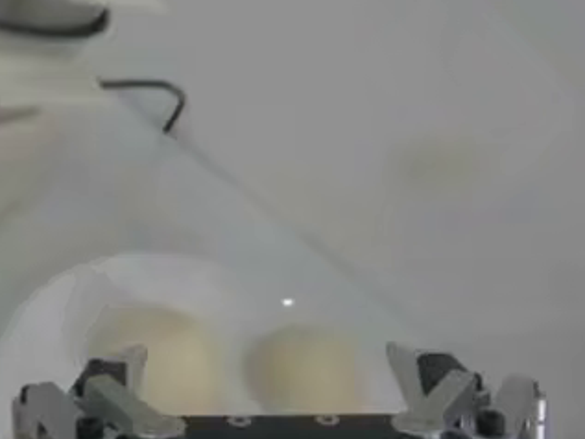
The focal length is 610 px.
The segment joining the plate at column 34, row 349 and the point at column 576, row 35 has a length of 51 cm.
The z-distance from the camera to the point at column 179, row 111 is 68 cm.
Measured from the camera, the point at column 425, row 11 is 59 cm away.
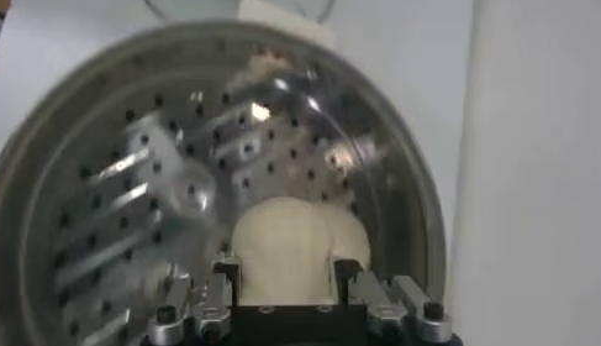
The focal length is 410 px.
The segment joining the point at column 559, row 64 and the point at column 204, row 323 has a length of 53 cm.
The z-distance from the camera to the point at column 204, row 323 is 14 cm.
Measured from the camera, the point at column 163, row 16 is 48 cm away.
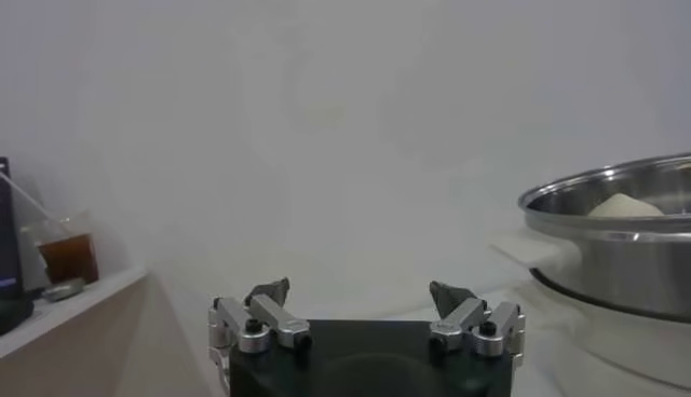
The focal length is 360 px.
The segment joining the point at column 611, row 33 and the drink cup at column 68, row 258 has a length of 102 cm.
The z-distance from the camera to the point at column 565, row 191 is 44 cm.
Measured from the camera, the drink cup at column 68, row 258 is 59 cm away.
